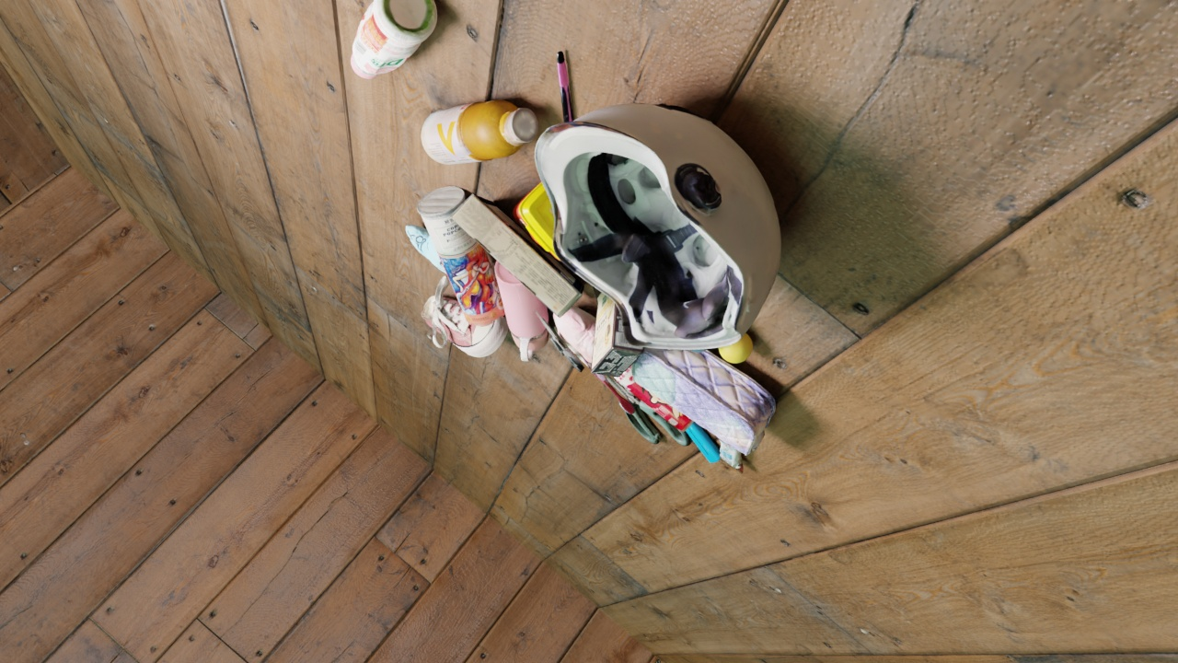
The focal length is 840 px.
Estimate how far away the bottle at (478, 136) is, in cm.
99.2
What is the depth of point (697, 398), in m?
1.069
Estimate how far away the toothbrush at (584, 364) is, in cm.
134.8
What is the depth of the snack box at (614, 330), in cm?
109.3
